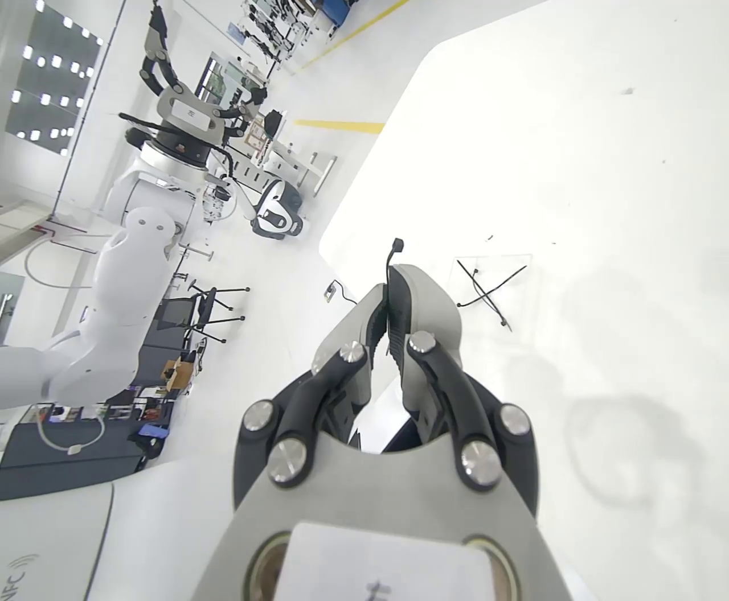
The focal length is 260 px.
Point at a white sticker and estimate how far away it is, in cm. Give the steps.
Pixel: (330, 562)
Edges: (285, 561), (488, 561)
Apparent span = 488 − 285 = 203 px
Real span ≈ 3.6 cm
Distance from the camera = focal length × real span ÷ apparent span = 260 × 3.6 ÷ 203 = 4.6 cm
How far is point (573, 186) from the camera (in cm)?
28.8
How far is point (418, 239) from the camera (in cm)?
44.1
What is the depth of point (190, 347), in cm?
407.3
